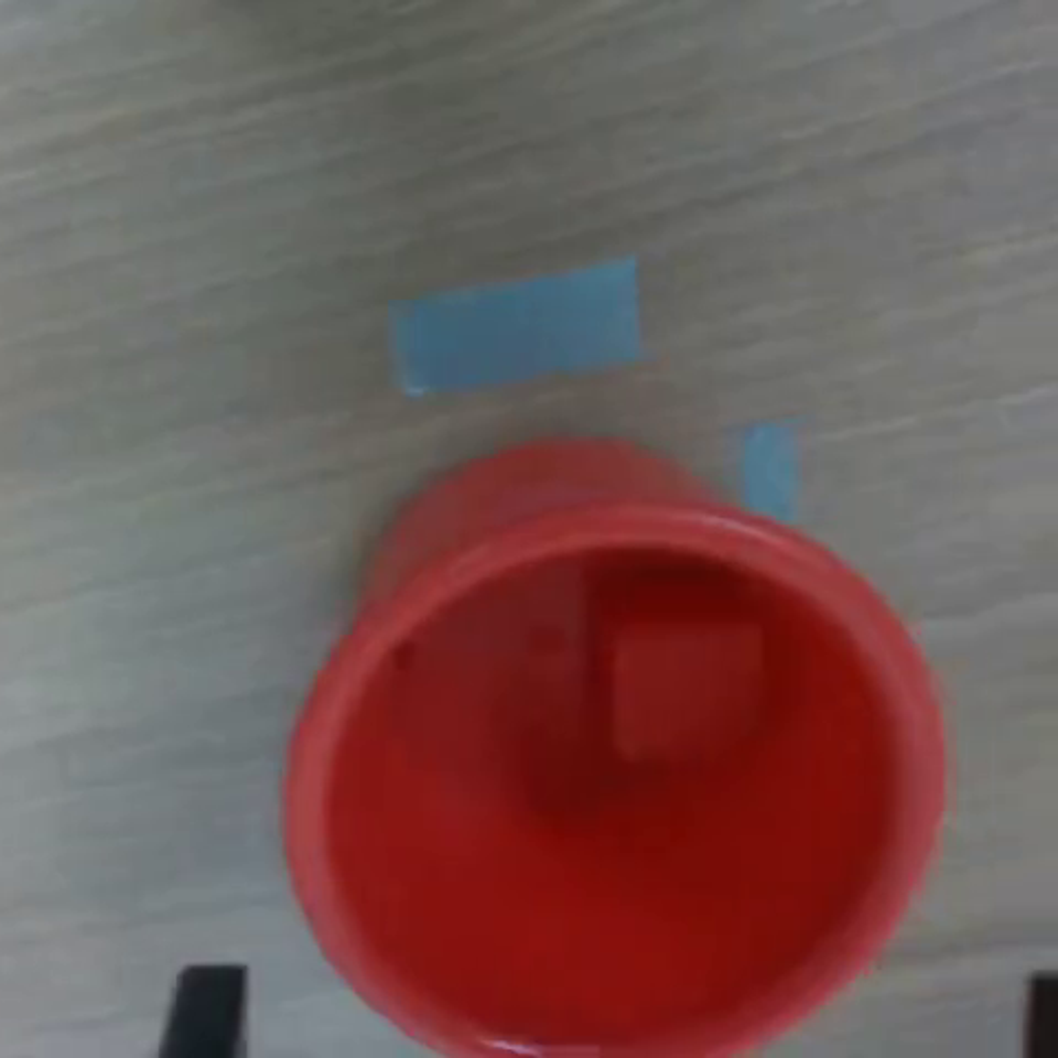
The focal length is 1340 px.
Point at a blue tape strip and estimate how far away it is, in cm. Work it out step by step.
Location: (501, 331)
Opposite edges: (394, 353), (635, 309)
Size in pixels = sqrt((635 - 394)**2 + (353 - 309)**2) = 245 px
Physical size ~ 4.4 cm
Distance from the camera = focal length * physical size / size in pixels = 1340 * 4.4 / 245 = 24.1 cm
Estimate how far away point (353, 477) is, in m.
0.257
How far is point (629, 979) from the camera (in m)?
0.223
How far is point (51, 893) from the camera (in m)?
0.288
